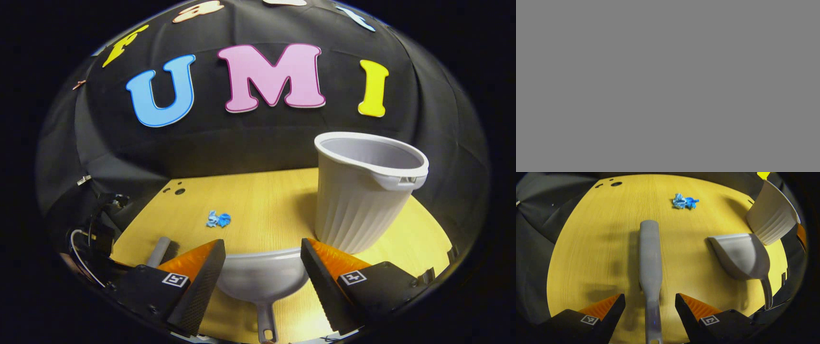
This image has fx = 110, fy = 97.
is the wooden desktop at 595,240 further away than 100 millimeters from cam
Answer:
Yes.
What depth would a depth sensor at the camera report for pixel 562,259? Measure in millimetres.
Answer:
161
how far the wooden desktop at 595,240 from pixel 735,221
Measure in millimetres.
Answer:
421
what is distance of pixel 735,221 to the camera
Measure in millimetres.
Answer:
280
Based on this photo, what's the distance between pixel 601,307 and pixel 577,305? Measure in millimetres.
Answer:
131
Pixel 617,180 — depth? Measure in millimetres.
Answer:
333
